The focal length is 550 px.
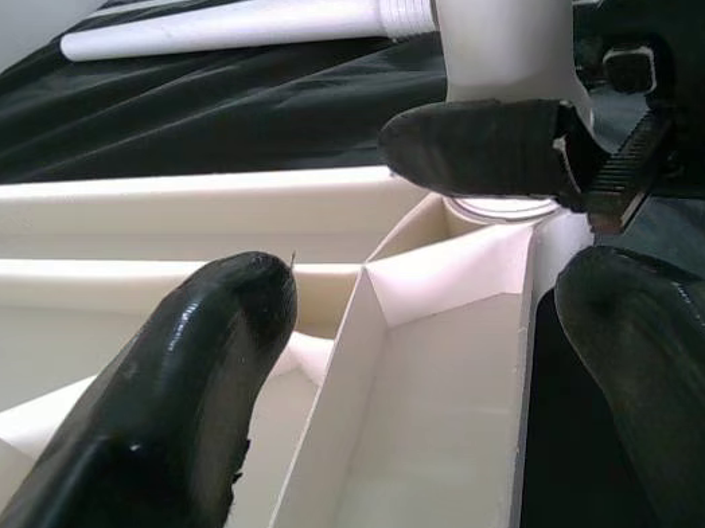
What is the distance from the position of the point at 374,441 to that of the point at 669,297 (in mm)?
105

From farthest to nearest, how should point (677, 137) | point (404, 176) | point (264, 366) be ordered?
point (404, 176) → point (677, 137) → point (264, 366)

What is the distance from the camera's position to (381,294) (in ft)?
0.566

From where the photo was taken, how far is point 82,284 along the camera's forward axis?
0.215 metres

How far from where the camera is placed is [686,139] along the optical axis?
12.5 centimetres

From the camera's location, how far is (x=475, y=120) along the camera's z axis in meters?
0.142

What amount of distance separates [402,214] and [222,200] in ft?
0.246

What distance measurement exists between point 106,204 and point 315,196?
10.1cm

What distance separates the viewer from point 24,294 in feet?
0.765

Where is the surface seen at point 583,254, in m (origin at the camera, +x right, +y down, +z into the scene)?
(0.039, -0.002, 0.090)

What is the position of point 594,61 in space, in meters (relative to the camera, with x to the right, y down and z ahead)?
(0.065, -0.054, 0.141)

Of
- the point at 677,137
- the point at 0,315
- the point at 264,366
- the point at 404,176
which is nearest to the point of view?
the point at 264,366

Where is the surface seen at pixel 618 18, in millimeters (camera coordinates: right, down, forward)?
(64, -59, 125)

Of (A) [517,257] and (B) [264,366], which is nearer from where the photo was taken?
(B) [264,366]

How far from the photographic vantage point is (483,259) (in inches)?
6.35

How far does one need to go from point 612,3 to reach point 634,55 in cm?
1.5

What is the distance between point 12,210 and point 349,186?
0.174m

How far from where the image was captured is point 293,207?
21.7cm

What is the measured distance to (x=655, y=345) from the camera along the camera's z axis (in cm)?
6.9

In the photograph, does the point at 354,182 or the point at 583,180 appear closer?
the point at 583,180

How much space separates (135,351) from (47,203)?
0.226m

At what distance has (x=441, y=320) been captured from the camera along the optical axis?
17.4cm

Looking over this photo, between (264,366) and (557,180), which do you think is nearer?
(264,366)
